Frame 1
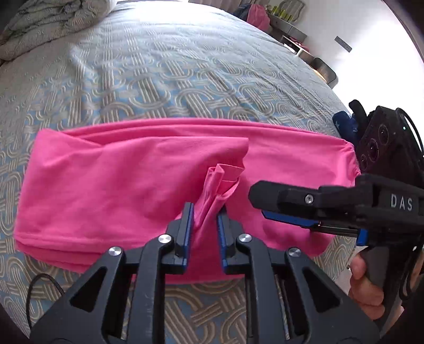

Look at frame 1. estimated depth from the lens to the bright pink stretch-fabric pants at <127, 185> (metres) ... 0.134
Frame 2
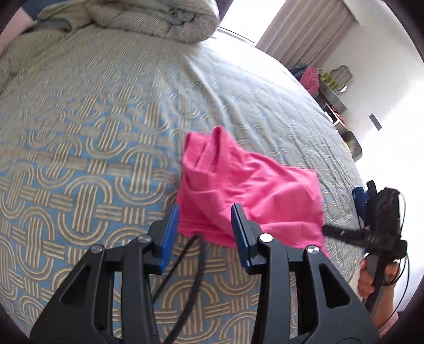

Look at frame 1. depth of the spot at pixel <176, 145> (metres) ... 0.157
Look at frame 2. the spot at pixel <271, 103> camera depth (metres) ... 0.471
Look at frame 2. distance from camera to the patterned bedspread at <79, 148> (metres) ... 0.173
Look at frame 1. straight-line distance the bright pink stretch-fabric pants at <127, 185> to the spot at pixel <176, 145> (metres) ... 0.061
